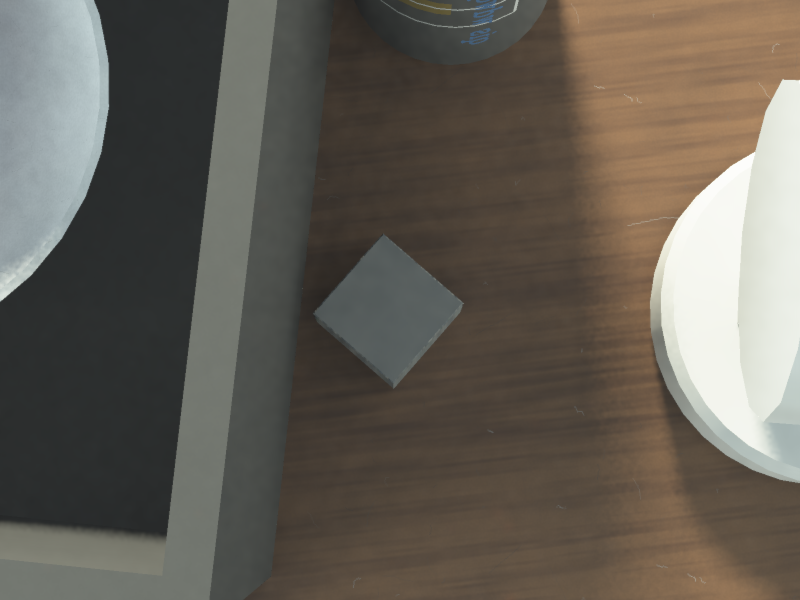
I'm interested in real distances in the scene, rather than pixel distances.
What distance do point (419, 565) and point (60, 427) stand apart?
0.477 ft

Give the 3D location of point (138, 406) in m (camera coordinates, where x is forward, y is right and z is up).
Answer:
(0.653, -0.099, -0.040)

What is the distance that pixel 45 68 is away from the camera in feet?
1.967

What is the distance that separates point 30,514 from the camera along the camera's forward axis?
0.649 m

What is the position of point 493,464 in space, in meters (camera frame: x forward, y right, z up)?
(0.654, 0.035, -0.062)

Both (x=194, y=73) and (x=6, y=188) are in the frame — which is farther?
(x=194, y=73)

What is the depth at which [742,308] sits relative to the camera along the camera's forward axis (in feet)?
1.744

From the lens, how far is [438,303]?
621 millimetres

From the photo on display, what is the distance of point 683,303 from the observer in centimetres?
62.5

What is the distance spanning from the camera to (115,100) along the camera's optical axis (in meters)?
0.665

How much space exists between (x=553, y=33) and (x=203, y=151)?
14.3 cm

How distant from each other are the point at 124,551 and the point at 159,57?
22.9 centimetres

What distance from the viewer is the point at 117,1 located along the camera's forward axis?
26.32 inches

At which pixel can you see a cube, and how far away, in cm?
(388,310), 62.1 cm

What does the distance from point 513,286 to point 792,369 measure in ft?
0.700

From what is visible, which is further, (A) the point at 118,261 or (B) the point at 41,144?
(A) the point at 118,261

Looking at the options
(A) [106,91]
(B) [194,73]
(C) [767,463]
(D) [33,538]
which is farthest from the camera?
(B) [194,73]

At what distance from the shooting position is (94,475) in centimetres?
65.1
